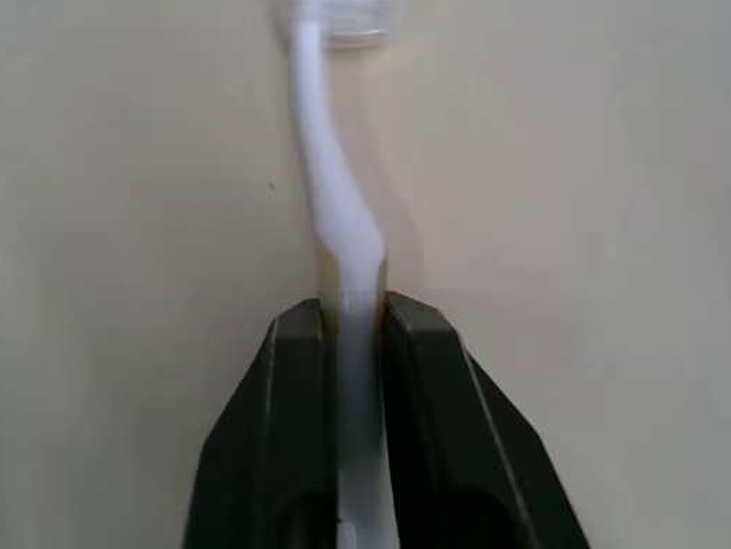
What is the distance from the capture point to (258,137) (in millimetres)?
102

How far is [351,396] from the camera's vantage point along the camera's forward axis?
0.08 m

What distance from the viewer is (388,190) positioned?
107mm

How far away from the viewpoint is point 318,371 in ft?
0.22

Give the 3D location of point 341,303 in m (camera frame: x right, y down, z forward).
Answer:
(-0.004, 0.004, 0.086)

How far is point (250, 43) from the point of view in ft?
0.34

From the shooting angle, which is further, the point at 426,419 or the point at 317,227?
the point at 317,227

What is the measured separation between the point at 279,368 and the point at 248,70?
0.208ft

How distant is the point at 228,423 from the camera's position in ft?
0.21

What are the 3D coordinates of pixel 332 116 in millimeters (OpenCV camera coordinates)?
(-6, -31, 109)

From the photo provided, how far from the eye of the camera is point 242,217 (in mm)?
100

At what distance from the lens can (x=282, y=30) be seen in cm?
10.5

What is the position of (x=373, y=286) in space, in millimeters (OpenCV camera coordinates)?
(1, 2, 87)

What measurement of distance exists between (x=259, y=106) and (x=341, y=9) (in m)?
0.02

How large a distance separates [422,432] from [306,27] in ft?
0.23

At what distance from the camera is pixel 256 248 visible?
9.9 centimetres

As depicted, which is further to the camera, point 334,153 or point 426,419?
point 334,153

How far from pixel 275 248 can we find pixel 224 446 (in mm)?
44

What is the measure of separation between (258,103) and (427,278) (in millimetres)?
45
